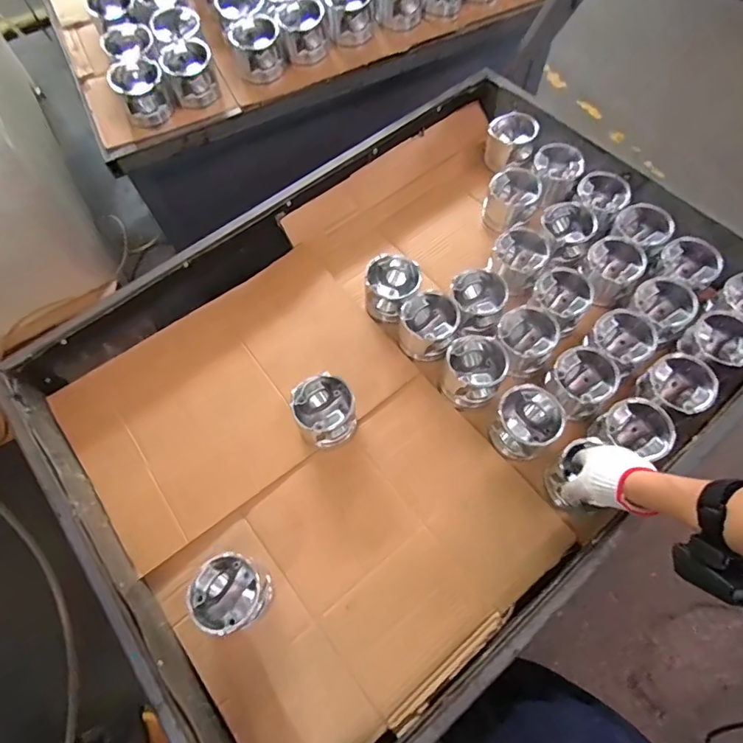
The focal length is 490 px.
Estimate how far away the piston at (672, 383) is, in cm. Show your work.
Opposite edges: (647, 368), (716, 400)
Real size: about 11.6 cm
Apparent size = sqrt((716 - 647)^2 + (400 - 368)^2) = 76 px
Depth = focal length * real size / apparent size = 490 * 11.6 / 76 = 74.8 cm
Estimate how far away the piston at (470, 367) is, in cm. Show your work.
Opposite edges: (473, 334), (473, 408)
Real size: about 11.7 cm
Apparent size = 408 - 334 = 74 px
Depth = focal length * real size / apparent size = 490 * 11.7 / 74 = 77.5 cm
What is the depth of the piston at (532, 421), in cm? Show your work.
Opposite edges: (489, 427), (565, 426)
Real size: about 11.4 cm
Apparent size = sqrt((565 - 489)^2 + (427 - 426)^2) = 76 px
Depth = focal length * real size / apparent size = 490 * 11.4 / 76 = 73.5 cm
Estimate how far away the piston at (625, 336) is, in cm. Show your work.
Opposite edges: (592, 337), (658, 337)
Real size: about 10.7 cm
Apparent size = 658 - 592 = 66 px
Depth = focal length * real size / apparent size = 490 * 10.7 / 66 = 79.4 cm
